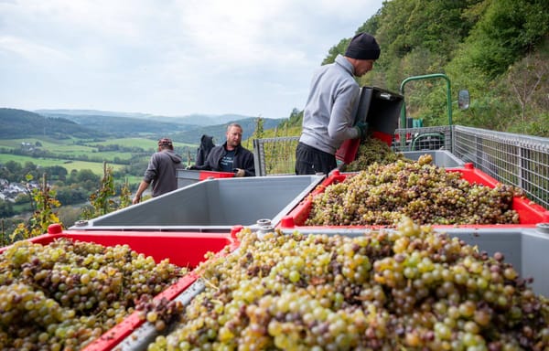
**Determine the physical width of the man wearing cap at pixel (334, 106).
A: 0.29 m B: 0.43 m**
B

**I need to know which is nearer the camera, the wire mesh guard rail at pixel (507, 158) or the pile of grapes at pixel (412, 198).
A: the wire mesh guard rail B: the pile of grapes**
B

